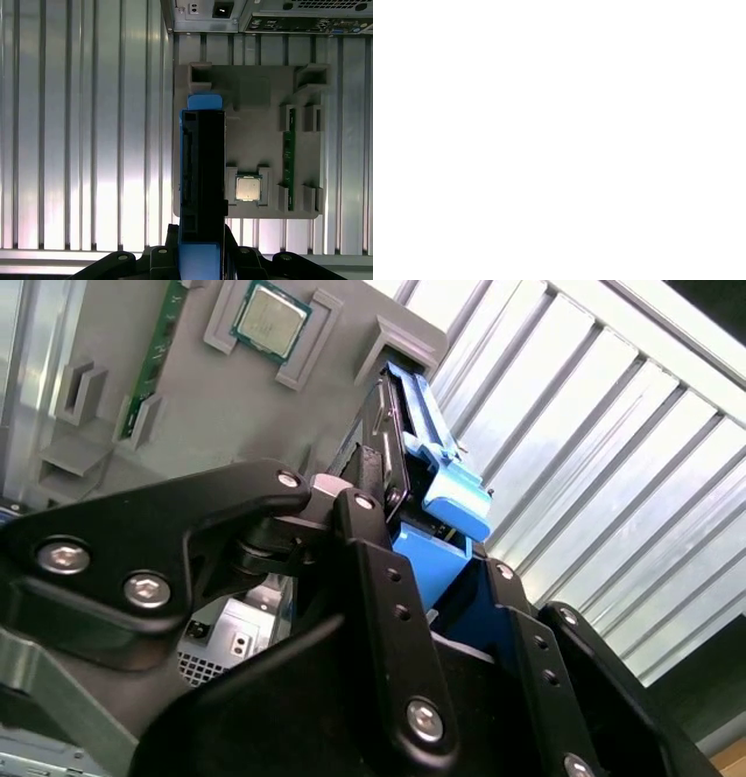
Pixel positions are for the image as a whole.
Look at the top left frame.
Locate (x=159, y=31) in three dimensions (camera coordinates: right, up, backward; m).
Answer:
(-0.040, 0.162, -0.333)

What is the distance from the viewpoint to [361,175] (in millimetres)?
333

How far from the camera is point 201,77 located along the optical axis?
0.31 meters

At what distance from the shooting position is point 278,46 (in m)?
0.33

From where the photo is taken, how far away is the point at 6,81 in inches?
13.30

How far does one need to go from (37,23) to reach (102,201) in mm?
280

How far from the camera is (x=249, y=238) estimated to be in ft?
1.11

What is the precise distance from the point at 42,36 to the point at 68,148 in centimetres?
16.9

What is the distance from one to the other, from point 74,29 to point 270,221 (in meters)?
0.40

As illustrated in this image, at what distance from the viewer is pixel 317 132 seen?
0.32 meters

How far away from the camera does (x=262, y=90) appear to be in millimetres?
190

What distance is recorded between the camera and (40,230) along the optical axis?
1.125 feet

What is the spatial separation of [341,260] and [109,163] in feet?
1.21

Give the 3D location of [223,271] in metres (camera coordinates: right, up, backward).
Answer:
(0.019, -0.066, -0.118)
